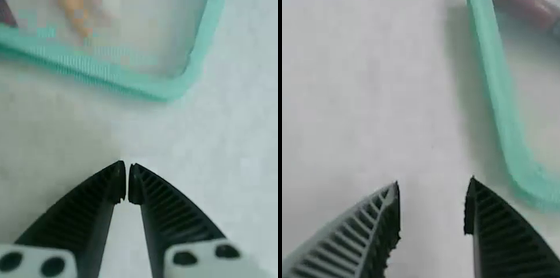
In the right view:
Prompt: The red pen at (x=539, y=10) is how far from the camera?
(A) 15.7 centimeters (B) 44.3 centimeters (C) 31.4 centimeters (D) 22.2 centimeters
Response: (D)

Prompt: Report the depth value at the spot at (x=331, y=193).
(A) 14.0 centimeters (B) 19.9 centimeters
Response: (B)

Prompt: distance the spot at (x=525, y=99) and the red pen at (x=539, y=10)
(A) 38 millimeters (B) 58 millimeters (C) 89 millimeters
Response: (B)

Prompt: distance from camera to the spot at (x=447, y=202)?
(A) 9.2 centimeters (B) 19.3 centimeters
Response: (B)

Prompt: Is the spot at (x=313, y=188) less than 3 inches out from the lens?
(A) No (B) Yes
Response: (A)

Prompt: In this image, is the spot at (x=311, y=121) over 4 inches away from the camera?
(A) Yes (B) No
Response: (A)

